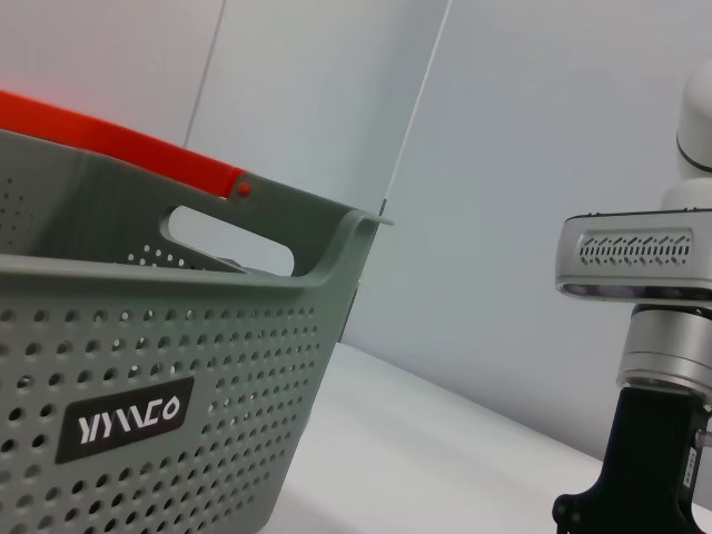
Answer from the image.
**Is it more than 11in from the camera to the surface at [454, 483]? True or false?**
true

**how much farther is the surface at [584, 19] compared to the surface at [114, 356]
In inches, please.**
23.2

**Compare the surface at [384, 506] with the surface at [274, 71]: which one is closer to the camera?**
surface at [384, 506]

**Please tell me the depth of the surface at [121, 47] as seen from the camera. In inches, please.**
19.1

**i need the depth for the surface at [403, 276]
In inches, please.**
35.8

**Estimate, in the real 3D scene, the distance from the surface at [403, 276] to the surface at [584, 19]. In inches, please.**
15.0

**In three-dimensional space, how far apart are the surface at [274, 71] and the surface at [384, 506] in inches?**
15.6

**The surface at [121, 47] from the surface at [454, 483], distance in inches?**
16.7

